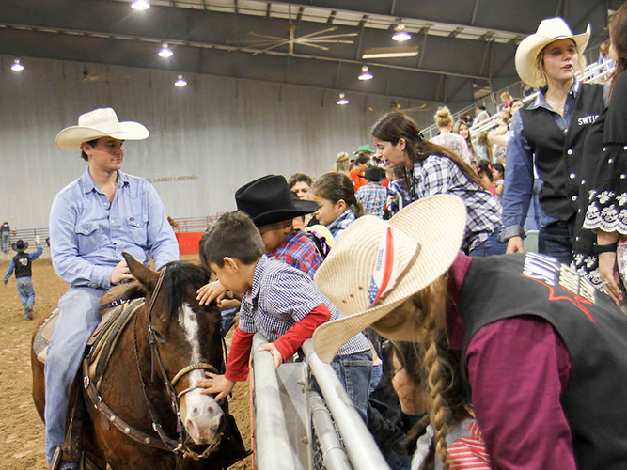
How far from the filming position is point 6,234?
26.8 metres

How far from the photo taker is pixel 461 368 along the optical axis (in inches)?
49.7

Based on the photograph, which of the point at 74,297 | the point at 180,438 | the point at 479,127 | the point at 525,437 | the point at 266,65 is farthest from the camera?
the point at 266,65

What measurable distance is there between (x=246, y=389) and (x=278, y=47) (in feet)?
65.9

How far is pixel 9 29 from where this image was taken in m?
25.2

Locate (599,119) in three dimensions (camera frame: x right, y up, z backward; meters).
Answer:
(1.21, 0.49, -2.33)

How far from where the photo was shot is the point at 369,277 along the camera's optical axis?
4.18ft

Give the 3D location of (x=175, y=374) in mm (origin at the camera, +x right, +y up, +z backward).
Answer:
(-706, -715, -2880)

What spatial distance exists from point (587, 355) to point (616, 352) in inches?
2.7

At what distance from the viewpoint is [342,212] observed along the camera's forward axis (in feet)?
16.4

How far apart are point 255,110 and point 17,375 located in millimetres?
22547

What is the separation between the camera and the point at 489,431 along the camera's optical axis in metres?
1.08

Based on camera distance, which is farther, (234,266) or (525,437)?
(234,266)

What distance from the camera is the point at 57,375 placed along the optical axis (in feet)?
11.0

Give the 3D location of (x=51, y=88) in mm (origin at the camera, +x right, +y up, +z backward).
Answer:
(-12872, 7182, -27809)

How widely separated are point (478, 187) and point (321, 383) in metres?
2.63

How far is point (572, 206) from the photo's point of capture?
105 inches

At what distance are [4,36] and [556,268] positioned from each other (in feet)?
96.9

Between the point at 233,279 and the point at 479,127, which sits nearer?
the point at 233,279

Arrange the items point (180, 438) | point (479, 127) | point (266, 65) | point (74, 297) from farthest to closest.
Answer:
point (266, 65)
point (479, 127)
point (74, 297)
point (180, 438)

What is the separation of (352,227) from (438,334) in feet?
1.16

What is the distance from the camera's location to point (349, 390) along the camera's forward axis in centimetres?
254
